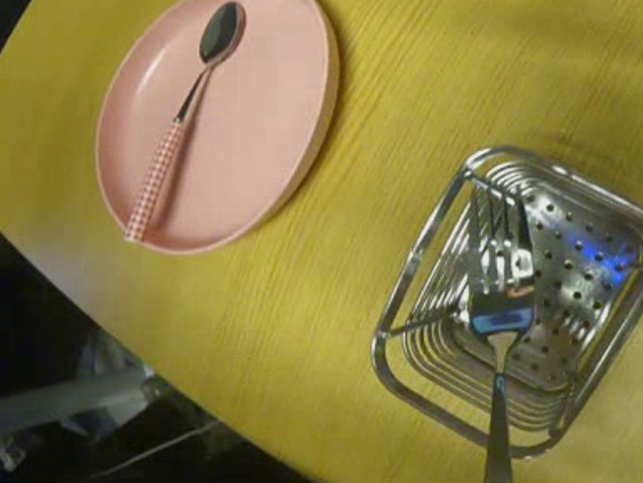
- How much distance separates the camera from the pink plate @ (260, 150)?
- 33.9 cm
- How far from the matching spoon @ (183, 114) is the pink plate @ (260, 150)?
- 7.3 cm
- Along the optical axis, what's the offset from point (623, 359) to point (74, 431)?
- 135.8 cm
